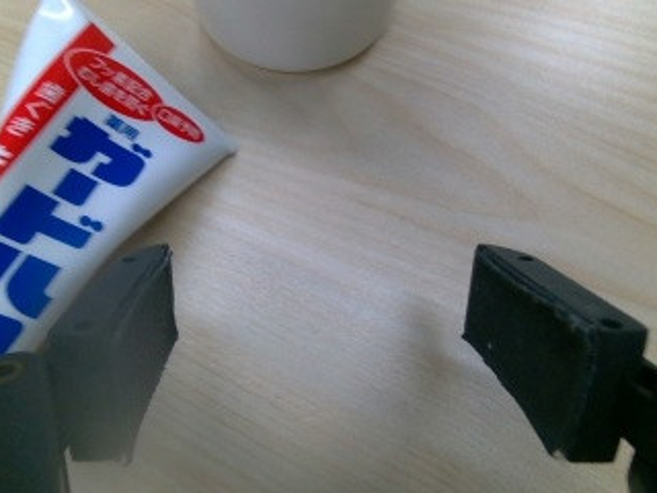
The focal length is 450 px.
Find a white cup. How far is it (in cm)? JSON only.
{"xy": [286, 35], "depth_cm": 13.2}
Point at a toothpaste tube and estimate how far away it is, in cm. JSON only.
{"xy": [103, 146], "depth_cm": 10.8}
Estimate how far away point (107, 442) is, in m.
0.07
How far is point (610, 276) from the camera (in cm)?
12.6
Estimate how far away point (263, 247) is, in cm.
13.1
